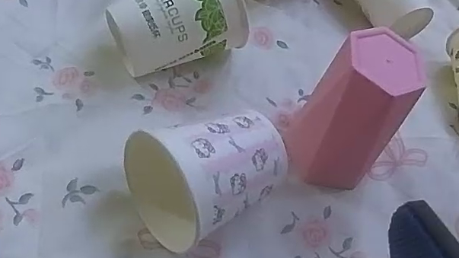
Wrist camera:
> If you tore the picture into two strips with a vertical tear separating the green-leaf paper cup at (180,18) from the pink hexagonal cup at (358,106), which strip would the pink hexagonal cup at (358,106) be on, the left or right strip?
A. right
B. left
A
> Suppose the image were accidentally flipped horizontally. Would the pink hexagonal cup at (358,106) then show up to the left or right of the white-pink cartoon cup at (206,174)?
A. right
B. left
B
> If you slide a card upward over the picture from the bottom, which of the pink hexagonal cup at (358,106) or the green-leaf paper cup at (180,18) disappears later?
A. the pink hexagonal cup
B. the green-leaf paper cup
B
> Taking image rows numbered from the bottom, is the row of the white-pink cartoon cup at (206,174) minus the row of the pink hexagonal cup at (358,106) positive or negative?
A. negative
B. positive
A
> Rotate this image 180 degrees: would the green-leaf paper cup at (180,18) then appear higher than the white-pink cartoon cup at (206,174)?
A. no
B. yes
A
